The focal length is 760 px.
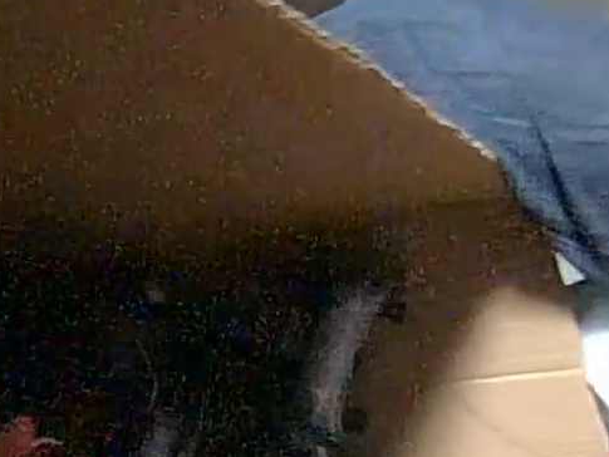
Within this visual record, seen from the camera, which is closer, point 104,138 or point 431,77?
point 431,77

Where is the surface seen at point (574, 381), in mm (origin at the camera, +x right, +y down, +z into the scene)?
(173, 100, 532)

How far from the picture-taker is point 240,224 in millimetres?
531

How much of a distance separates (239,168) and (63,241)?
0.135 m

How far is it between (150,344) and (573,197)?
0.286 metres

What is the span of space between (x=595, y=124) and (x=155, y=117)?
259 millimetres

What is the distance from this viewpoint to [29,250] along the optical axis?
0.514 m

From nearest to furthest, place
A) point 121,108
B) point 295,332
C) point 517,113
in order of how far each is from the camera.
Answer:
1. point 517,113
2. point 121,108
3. point 295,332

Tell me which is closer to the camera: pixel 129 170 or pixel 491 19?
pixel 491 19

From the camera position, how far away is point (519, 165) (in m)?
0.448

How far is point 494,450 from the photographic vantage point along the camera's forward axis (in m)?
0.562

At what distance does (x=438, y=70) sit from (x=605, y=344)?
0.207m

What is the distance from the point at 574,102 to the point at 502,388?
0.696 feet

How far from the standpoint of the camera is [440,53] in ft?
1.454

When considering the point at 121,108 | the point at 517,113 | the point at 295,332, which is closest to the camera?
the point at 517,113

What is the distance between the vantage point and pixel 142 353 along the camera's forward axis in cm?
53.1

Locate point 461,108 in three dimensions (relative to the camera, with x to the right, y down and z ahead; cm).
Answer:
(8.4, -6.6, 44.3)

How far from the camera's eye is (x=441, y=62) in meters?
0.443

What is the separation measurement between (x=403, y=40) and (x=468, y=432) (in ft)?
0.940

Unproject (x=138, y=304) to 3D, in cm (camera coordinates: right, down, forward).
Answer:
(-11.9, 5.4, 53.1)

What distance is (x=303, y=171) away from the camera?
1.718 feet

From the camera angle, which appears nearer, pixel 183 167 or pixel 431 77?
pixel 431 77

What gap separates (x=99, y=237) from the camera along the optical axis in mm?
523
